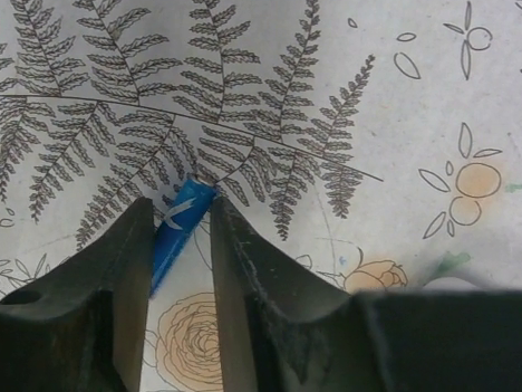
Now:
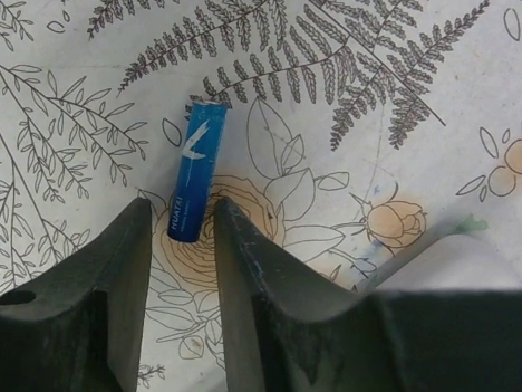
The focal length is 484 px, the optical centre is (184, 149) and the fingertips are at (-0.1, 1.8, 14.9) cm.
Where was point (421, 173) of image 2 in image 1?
[378, 231]
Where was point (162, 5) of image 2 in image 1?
[81, 173]
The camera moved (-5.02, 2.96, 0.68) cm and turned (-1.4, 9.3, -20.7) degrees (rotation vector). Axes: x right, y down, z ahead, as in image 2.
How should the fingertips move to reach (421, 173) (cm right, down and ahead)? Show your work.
Same point in image 1: (378, 231)
Lens distortion: small
With the camera's turn undone = (378, 231) rotated by (1.4, -9.3, 20.7) degrees = (256, 262)
Disparity in x = 256 - 421 = -165 px
Pixels from centre = 256 - 184 = 72 px
Depth = (focal length * move right - pixels from centre * move ahead) / disparity = (484 * (-5.02) - 72 * 0.68) / (-165) = (-2429.68 - 48.96) / (-165) = -2478.64 / (-165) = 15.0 cm
Right of the camera = (x - centre x) * depth / focal length = (421 - 184) * 15.0 / 484 = 7.3 cm
Down from the camera = (y - centre y) * depth / focal length = (173 - 149) * 15.0 / 484 = 0.7 cm
From the fingertips = (right, down, depth) - fingertips = (7.3, 0.7, 15.0) - (-0.1, 1.8, 14.9) = (7.4, -1.1, 0.1) cm
Between the fingers? no
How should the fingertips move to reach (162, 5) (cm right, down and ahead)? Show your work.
Same point in image 1: (81, 173)
Lens distortion: small
With the camera's turn undone = (81, 173) rotated by (1.4, -9.3, 20.7) degrees = (-3, 108)
Disparity in x = -3 - 162 = -165 px
Pixels from centre = -3 - 184 = -187 px
Depth = (focal length * move right - pixels from centre * move ahead) / disparity = (484 * (-5.02) - (-187) * 0.68) / (-165) = (-2429.68 - (-127.16)) / (-165) = -2302.52 / (-165) = 14.0 cm
Right of the camera = (x - centre x) * depth / focal length = (162 - 184) * 14.0 / 484 = -0.6 cm
Down from the camera = (y - centre y) * depth / focal length = (5 - 149) * 14.0 / 484 = -4.2 cm
From the fingertips = (right, down, depth) - fingertips = (-0.6, -4.2, 14.0) - (-0.1, 1.8, 14.9) = (-0.5, -6.0, -0.9) cm
Between the fingers? no
